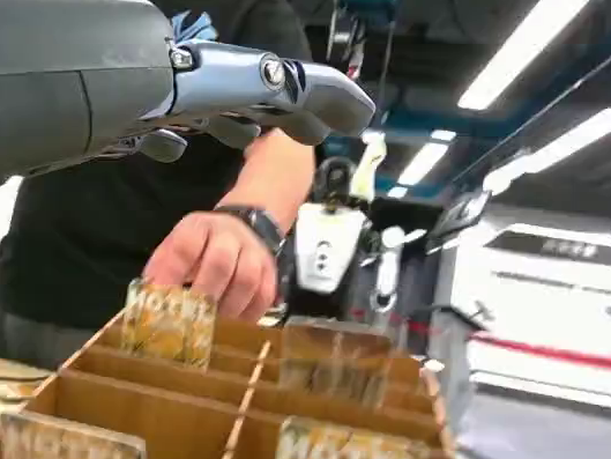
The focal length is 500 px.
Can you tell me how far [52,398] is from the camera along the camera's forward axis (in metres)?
0.22

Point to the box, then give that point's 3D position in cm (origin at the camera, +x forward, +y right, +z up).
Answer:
[141, 405], at (22.1, -7.6, -8.1)

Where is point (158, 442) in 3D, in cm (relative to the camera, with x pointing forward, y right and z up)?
(22.0, -6.8, -9.8)

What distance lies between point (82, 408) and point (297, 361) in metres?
0.10

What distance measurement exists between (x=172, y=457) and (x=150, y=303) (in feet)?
0.26

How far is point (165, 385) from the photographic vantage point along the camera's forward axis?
246 millimetres

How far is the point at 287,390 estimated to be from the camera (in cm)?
24.1

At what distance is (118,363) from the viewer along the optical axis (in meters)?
0.25

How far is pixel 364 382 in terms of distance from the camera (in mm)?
240

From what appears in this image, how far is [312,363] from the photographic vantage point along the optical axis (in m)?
0.24

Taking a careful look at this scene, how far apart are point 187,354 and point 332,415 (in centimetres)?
8.0

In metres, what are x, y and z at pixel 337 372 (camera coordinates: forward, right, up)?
(0.240, 0.015, -0.068)

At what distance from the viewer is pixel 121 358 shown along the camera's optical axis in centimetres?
24.7

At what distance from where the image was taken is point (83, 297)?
68.5cm
